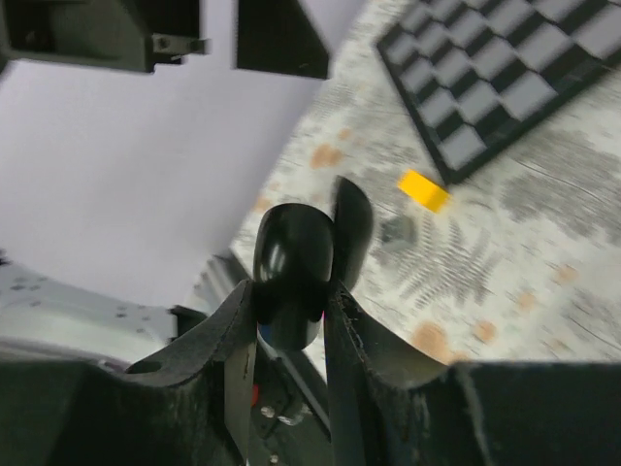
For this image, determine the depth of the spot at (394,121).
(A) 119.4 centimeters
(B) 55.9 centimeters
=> (B)
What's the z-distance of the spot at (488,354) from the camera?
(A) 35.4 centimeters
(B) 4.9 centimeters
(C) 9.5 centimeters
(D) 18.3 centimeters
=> (A)
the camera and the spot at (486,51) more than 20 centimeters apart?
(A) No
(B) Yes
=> (B)
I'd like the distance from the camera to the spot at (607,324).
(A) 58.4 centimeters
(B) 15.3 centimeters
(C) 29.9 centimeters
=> (C)
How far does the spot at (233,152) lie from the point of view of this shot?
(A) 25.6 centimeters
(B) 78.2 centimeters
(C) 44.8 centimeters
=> (B)
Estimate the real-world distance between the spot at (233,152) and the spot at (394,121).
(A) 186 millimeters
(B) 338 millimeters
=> (B)
